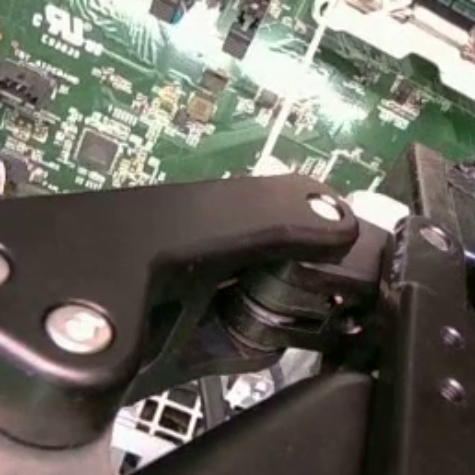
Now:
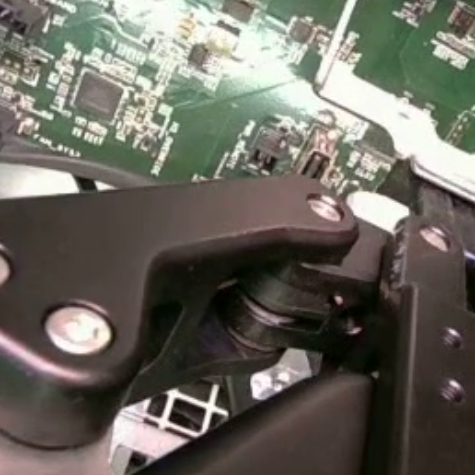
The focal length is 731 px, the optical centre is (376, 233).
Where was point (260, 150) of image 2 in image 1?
hidden
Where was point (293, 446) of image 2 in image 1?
on the gripper
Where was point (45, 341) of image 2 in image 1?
on the gripper
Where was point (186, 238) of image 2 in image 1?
on the gripper
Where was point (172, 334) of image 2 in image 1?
on the gripper
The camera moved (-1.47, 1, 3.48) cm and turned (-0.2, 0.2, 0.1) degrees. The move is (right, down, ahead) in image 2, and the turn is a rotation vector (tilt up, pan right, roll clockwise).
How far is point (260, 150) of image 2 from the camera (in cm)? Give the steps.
Same point in image 1: hidden, so can't triangulate
Depth by eye ≈ 20.0 cm
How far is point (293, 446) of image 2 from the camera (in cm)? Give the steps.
Same point in image 1: it moves with the camera, so can't triangulate
Depth by eye ≈ 7.3 cm
